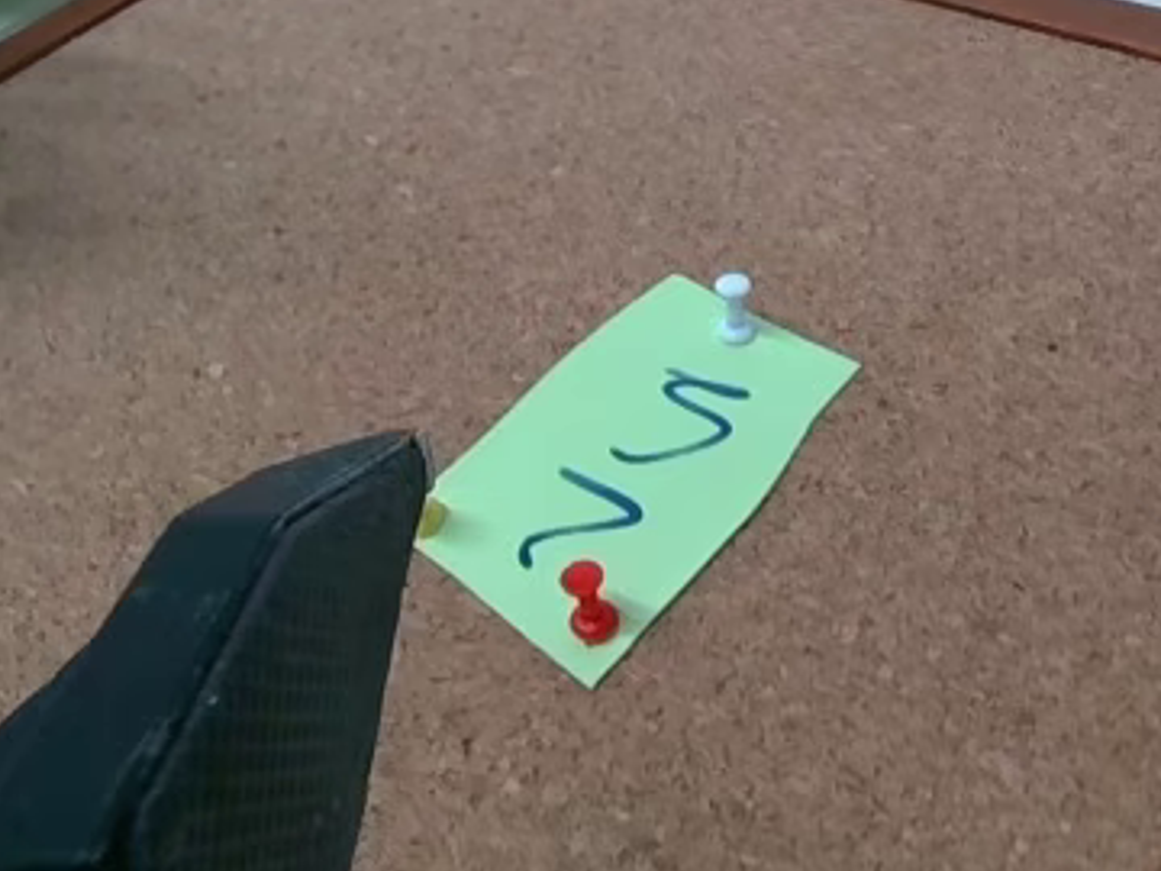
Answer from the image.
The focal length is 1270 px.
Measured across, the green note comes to 6.6 cm.
